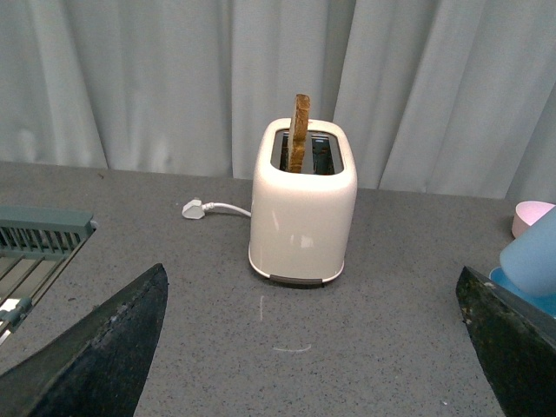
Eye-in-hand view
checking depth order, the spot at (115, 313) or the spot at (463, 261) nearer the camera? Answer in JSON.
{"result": "spot at (115, 313)"}

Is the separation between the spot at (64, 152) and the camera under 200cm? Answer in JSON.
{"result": true}

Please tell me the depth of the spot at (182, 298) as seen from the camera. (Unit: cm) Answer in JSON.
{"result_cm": 45.1}

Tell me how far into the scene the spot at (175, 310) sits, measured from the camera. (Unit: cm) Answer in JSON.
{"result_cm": 43.5}

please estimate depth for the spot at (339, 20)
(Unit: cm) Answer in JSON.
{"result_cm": 57.6}

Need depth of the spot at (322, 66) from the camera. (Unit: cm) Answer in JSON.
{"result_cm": 60.1}

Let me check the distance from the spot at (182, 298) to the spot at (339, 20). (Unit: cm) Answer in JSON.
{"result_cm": 50.5}

